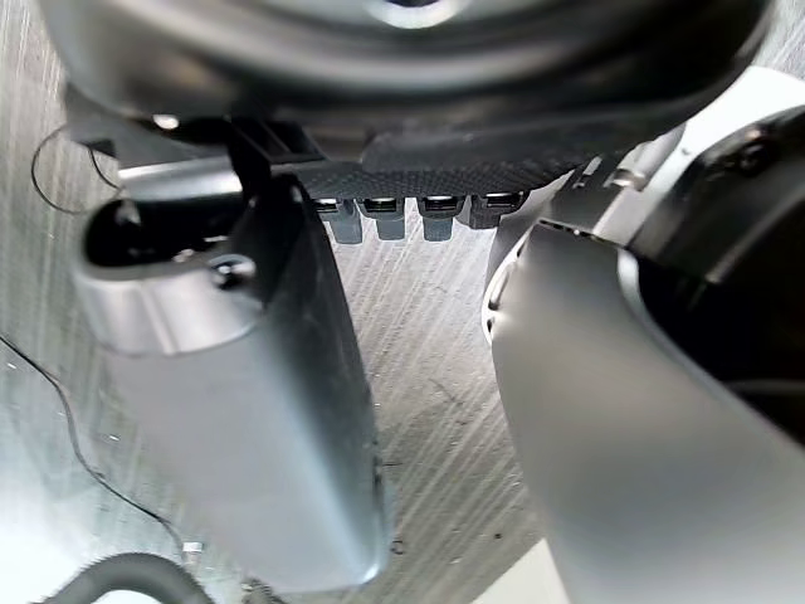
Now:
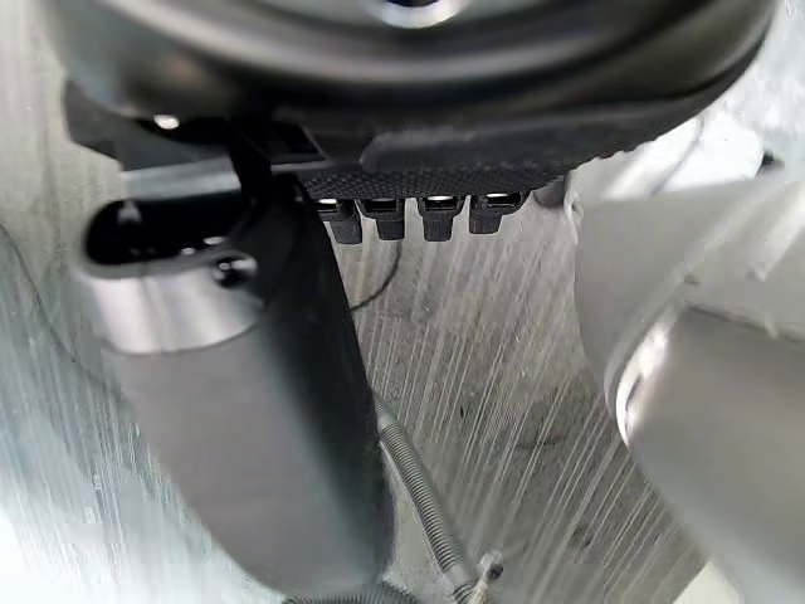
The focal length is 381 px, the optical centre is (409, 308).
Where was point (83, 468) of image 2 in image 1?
out of view
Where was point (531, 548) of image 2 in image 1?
hidden
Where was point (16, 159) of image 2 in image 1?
out of view
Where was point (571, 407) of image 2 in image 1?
[409, 439]
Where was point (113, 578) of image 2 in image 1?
out of view
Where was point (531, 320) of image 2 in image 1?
[391, 362]
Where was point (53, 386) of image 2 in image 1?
out of view
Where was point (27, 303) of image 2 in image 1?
out of view
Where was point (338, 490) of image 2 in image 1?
on the gripper
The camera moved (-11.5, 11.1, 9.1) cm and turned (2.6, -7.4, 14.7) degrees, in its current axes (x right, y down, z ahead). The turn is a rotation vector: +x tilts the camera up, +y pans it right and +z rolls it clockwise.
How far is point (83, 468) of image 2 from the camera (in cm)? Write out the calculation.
Match in image 1: out of view, so can't triangulate
Depth by eye ≈ 106.2 cm
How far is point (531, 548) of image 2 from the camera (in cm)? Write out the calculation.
Match in image 1: hidden, so can't triangulate
Depth by eye ≈ 81.1 cm
